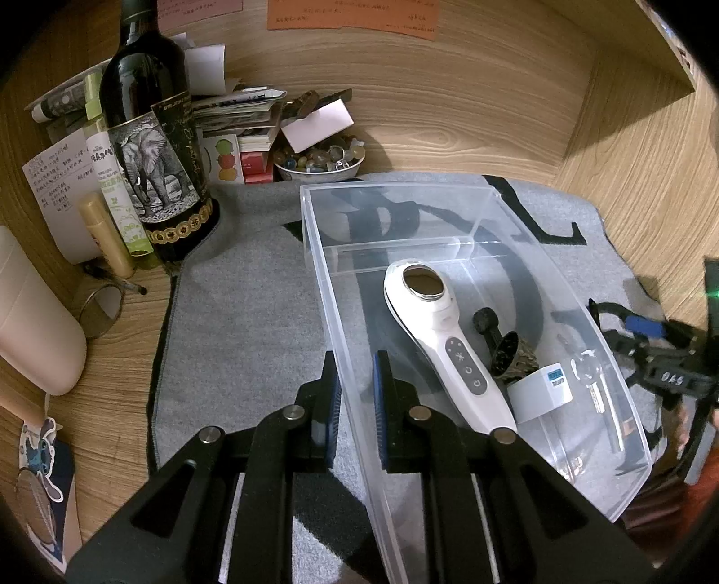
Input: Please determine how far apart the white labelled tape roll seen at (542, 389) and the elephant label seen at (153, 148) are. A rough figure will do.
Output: 30 centimetres
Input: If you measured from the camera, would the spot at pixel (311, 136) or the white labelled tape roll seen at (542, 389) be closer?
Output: the white labelled tape roll seen at (542, 389)
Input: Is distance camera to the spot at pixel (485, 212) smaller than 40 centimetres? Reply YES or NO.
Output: YES
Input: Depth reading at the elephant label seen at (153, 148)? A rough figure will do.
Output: 13 centimetres
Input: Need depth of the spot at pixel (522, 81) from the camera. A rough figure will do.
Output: 28 centimetres
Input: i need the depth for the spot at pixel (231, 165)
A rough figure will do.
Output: 23 centimetres
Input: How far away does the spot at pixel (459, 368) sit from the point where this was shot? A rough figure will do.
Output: 16 centimetres
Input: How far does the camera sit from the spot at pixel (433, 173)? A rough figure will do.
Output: 36 centimetres
